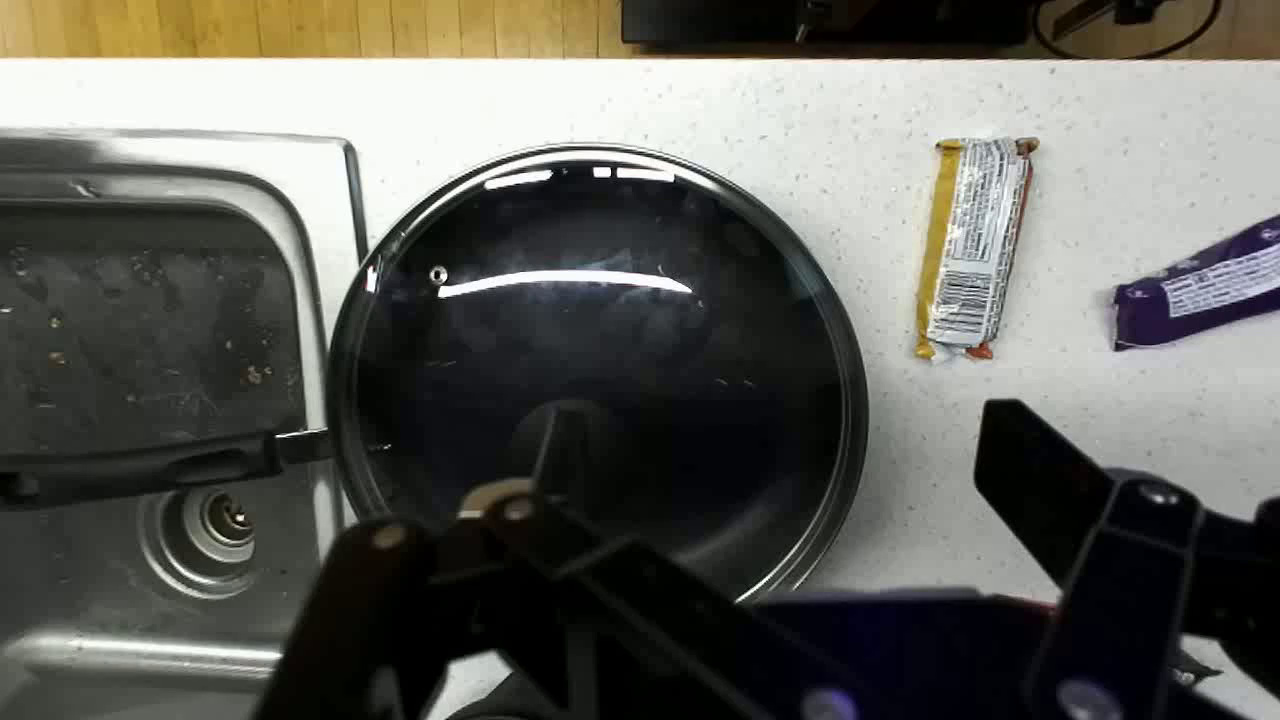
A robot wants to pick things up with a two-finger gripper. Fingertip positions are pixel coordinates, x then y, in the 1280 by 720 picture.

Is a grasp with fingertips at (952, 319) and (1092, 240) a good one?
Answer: No

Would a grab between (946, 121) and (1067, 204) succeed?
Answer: No

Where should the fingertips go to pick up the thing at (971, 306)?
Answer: [[905, 244], [1019, 256]]

